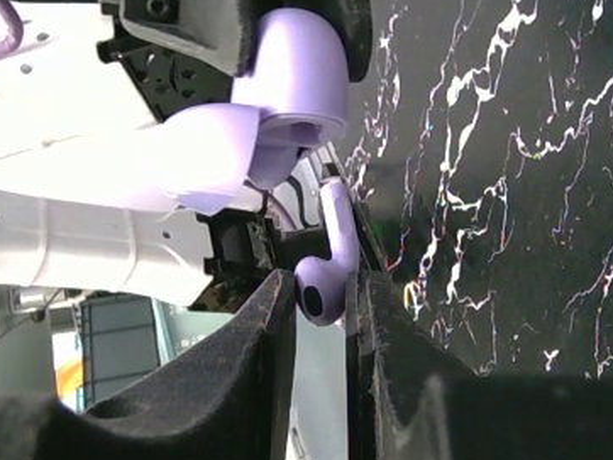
<question>Which is at a greater distance from the camera, the point at 474,173 or the point at 82,200?</question>
<answer>The point at 82,200.</answer>
<question>distance camera the point at 58,61
[mm]</question>
<answer>~326mm.</answer>
<question>How much distance separates the camera from the point at 376,51 (mm)?</question>
<answer>~495mm.</answer>
<question>Work out how far the point at 495,41 is from the camera's viewpoint. [mm]</question>
<answer>~331mm.</answer>
<question>Report the depth value at the point at 143,48. [mm]</question>
<answer>~322mm.</answer>
